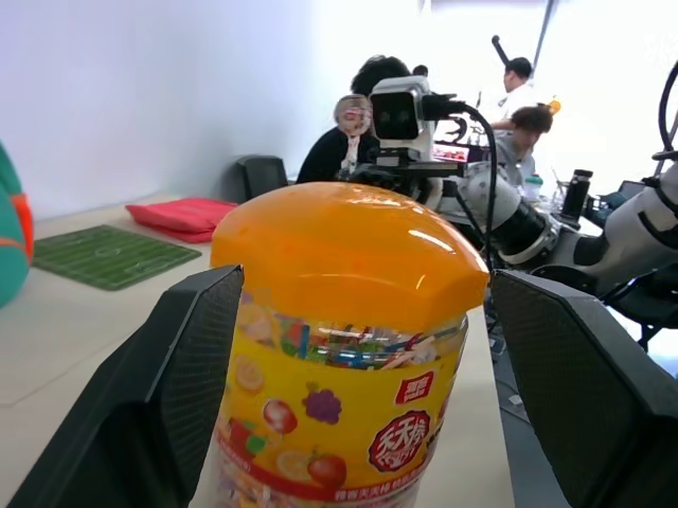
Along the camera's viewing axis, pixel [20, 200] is 49.1 centimeters out.
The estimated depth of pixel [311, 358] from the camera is 14.9 centimeters.
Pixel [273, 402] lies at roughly 15.9 centimeters from the camera.
